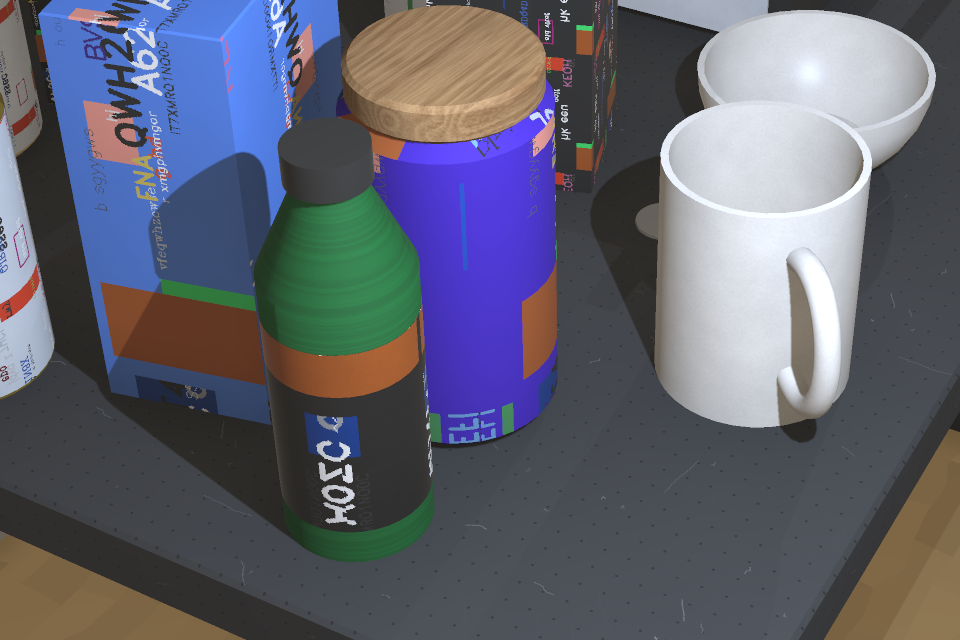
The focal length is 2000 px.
Query: I'd like the distance from the camera to the surface at 367,222. (Unit: cm)
Result: 64.1 cm.
Query: Find the distance between the bowl seen at 824,72 and the camera. (Unit: cm)
Result: 92.6 cm.
Query: The bottle seen at 344,352 — depth (cm)?
Result: 65.3 cm.
Query: What is the true 3D distance from the mug seen at 759,262 to the bottle seen at 344,352 (cm)?
Result: 16.0 cm.
Query: Report the depth value at the jar seen at 468,202. (Unit: cm)
Result: 68.3 cm.
Query: Estimate the camera's range to the mug seen at 759,262. (Unit: cm)
Result: 71.4 cm.
